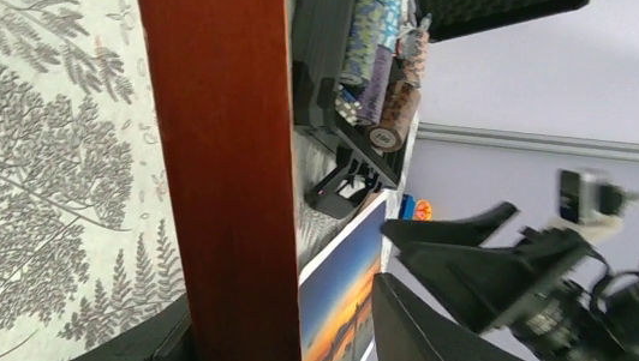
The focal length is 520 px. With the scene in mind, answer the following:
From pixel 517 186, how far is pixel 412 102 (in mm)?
607

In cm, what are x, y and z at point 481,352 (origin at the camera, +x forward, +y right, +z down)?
(8.4, 2.7, 2.8)

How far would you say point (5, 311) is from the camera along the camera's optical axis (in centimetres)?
21.0

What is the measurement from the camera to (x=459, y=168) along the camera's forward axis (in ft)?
3.630

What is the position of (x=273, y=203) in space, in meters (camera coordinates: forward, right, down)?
(0.083, -0.007, 0.004)

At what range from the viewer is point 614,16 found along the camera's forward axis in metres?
0.728

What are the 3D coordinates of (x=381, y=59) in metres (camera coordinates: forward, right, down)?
(0.486, 0.057, -0.111)

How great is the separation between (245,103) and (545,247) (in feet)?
1.054

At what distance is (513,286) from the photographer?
35.5cm

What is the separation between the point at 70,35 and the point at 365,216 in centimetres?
57.3

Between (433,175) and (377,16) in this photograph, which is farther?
(433,175)

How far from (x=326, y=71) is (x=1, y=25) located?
0.833ft

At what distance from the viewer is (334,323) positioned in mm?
682

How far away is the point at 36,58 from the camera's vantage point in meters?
0.212

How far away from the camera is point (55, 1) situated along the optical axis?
0.718ft

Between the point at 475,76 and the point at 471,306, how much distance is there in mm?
663

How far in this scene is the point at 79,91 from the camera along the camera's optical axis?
236 mm

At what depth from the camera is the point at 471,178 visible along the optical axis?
3.584ft

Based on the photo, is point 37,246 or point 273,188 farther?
point 37,246

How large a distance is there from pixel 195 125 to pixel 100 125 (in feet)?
0.636

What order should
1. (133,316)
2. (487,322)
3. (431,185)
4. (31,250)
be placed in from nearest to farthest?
(31,250)
(133,316)
(487,322)
(431,185)

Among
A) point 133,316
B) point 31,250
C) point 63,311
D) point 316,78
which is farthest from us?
point 316,78

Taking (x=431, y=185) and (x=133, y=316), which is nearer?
(x=133, y=316)
